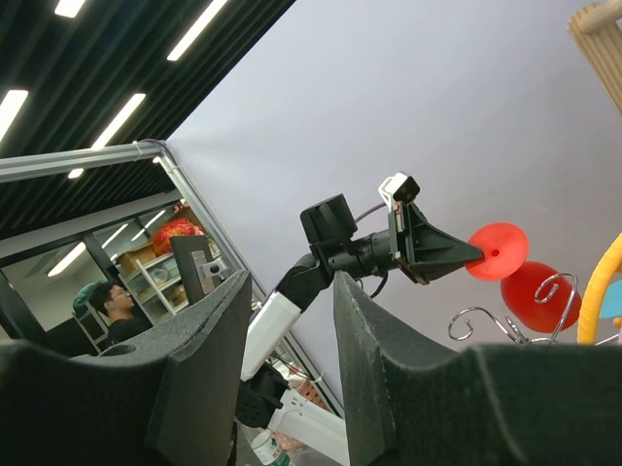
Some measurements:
left/right distance from the fingertips to the curled hook at (558, 276) right 299 millimetres
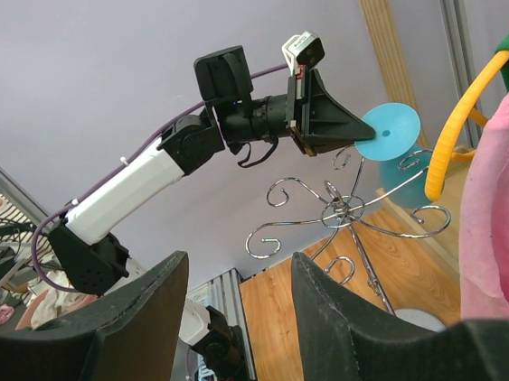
left/right distance from the fingertips to the pink garment at (503, 218) right 198 millimetres
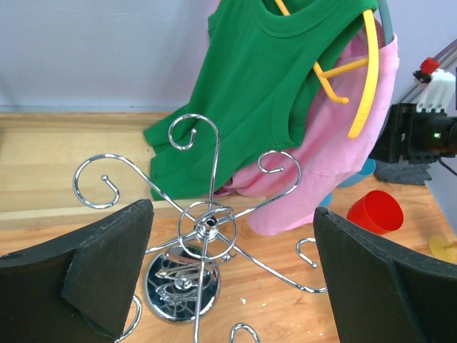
left/right distance from the fingertips to the pink garment at (329, 157) right 109 millimetres
